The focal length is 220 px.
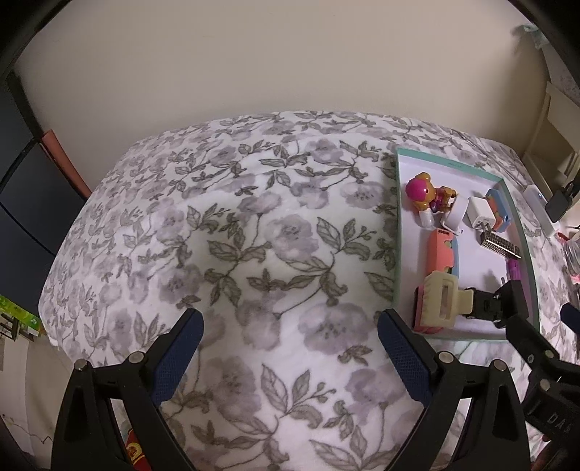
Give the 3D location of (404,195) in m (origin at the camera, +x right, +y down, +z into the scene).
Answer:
(0.172, -0.080, 0.294)

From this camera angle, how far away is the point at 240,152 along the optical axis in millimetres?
418

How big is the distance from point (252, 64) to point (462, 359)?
0.690 meters

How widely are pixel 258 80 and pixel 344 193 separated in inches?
15.77

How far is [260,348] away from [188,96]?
0.681 meters

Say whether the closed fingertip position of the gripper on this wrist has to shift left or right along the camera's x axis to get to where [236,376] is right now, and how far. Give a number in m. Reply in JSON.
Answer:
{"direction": "left", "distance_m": 0.056}

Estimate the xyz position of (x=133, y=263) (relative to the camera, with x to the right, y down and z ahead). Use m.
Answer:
(-0.264, 0.024, 0.312)

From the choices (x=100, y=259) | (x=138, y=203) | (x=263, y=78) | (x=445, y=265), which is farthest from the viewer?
(x=263, y=78)

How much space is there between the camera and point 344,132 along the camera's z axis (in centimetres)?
40.2

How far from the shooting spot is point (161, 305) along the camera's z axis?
26.4 cm

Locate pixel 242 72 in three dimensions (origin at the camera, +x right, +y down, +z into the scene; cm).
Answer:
(-11.9, -45.2, 42.9)

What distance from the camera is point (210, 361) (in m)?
0.218

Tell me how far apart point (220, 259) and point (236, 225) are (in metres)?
0.058

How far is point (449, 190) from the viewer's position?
0.714ft

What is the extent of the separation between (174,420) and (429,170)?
0.525 metres

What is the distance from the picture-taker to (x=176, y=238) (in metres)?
0.322

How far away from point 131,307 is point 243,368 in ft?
0.664

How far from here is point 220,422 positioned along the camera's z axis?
0.179m

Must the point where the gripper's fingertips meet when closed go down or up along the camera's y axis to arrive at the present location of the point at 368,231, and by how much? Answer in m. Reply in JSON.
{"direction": "up", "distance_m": 0.058}

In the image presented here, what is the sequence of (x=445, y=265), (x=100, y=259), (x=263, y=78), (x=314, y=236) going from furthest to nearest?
(x=263, y=78)
(x=100, y=259)
(x=314, y=236)
(x=445, y=265)

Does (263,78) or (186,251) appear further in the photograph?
(263,78)

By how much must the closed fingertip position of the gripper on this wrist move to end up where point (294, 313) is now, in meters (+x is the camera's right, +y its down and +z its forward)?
(0.006, 0.036, 0.106)

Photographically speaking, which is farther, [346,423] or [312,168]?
[312,168]

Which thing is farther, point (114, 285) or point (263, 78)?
point (263, 78)

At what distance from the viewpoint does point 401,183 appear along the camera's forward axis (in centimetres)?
30.7

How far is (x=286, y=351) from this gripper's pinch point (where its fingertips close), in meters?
0.112

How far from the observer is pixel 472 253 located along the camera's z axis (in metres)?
0.228
